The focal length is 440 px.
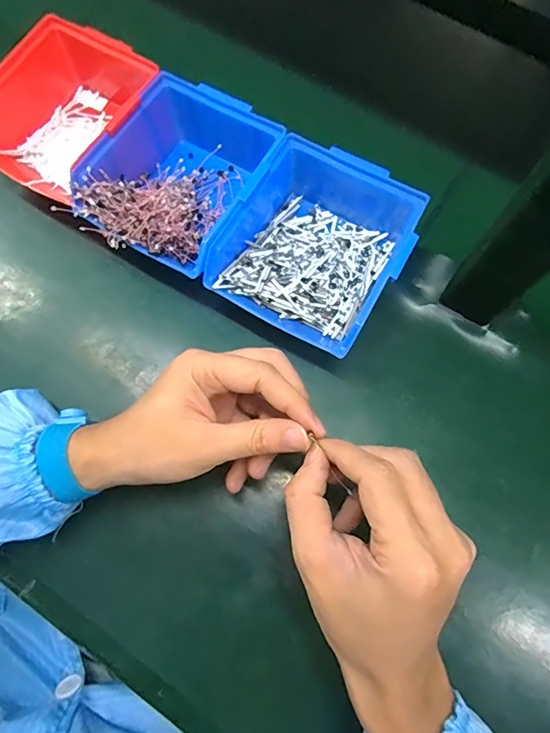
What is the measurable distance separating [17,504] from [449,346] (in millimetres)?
327

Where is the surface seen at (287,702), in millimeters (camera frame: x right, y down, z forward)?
(8, 218, 290)

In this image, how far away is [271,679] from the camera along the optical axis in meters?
0.292

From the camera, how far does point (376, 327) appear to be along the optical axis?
14.42 inches

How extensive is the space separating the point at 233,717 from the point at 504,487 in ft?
0.789

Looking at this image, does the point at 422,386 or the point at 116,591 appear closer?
the point at 116,591

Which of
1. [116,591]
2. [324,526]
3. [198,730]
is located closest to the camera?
[324,526]

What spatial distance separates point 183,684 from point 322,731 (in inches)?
3.71

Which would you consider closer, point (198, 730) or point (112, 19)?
point (198, 730)

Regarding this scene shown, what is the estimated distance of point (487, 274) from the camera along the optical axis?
29.6cm

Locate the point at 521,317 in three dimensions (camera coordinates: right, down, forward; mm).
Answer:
(202, -40, 365)

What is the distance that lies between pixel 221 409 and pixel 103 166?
217 mm

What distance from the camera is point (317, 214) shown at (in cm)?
38.8

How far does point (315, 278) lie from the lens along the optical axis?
0.361 metres

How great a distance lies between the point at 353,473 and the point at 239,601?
0.149 m

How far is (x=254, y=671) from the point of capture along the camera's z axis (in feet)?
0.956

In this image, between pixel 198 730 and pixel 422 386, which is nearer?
pixel 198 730

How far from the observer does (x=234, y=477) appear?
0.281 meters

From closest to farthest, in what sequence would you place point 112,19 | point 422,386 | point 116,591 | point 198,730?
point 198,730
point 116,591
point 422,386
point 112,19

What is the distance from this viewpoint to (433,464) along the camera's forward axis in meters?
0.337

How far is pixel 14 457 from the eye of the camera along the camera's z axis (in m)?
0.266

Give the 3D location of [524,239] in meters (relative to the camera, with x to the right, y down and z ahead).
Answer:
(0.147, -0.075, 0.262)

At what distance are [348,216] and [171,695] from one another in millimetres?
382
